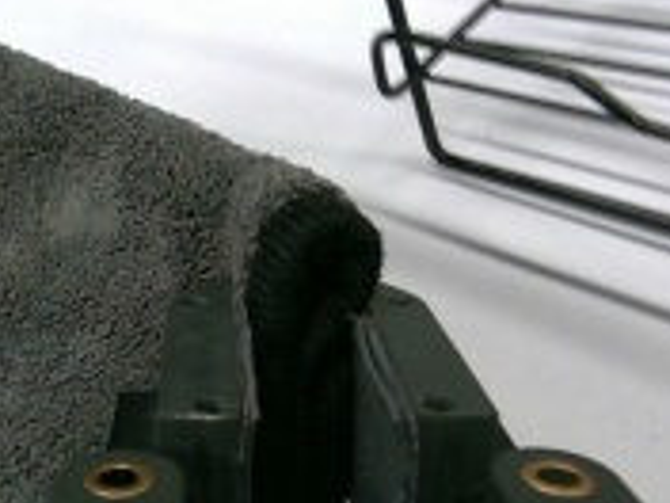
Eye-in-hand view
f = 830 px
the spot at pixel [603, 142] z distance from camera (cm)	25
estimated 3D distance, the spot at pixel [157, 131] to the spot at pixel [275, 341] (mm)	44
